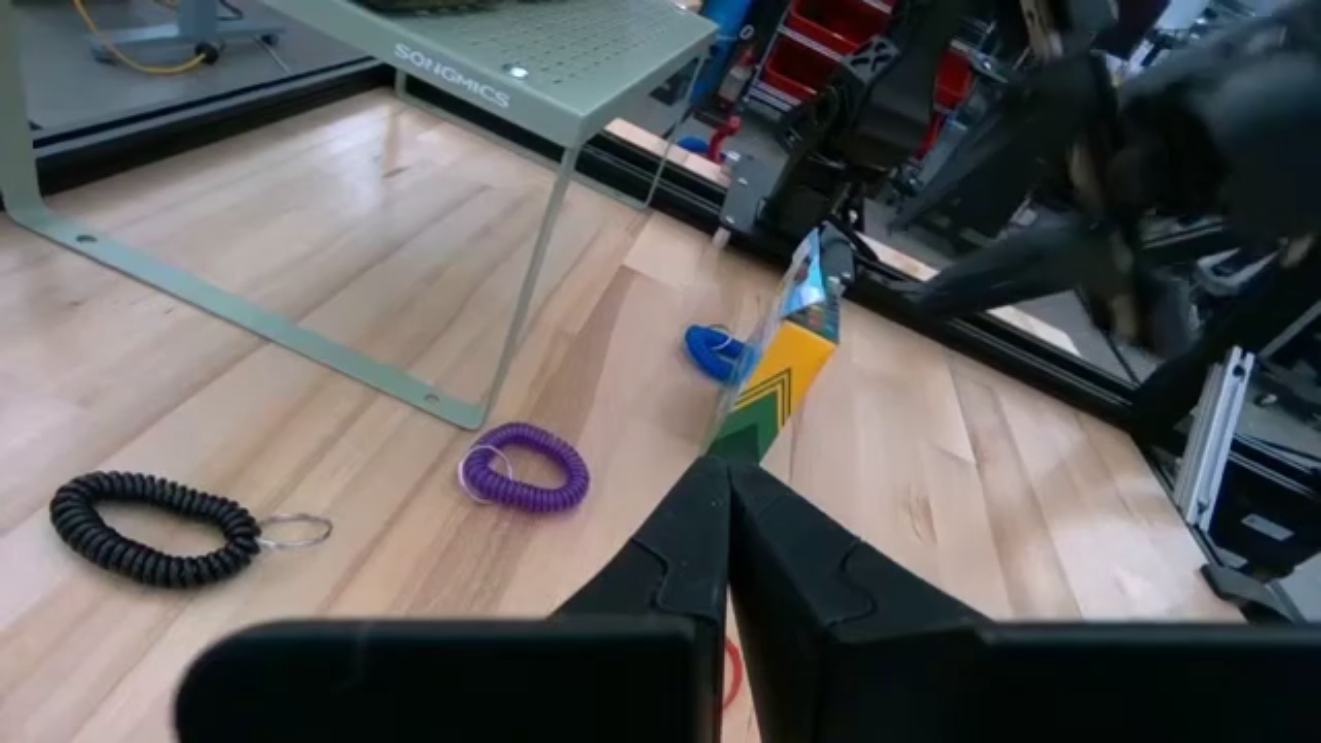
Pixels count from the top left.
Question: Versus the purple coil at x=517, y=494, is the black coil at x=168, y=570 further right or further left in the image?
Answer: left

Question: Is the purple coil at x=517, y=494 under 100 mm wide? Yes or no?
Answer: yes

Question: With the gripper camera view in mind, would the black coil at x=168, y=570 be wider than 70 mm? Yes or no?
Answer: no

